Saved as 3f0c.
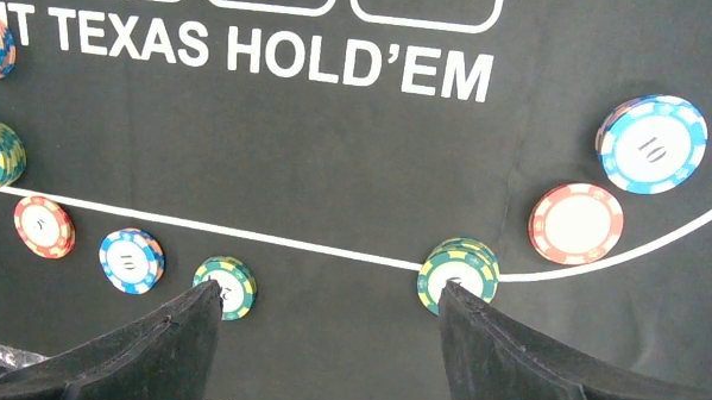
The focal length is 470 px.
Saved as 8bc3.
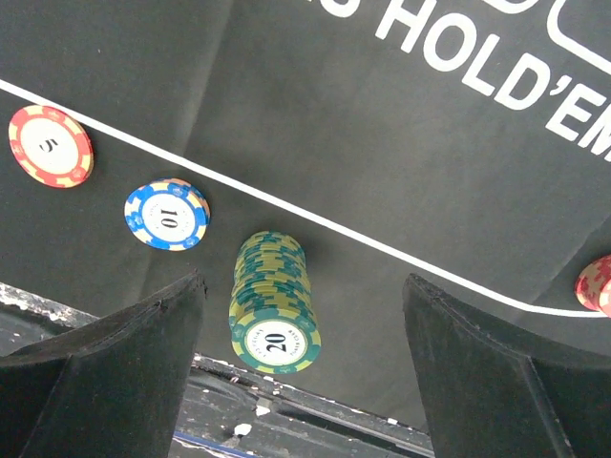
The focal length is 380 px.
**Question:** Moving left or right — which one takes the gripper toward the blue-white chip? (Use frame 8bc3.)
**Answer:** left

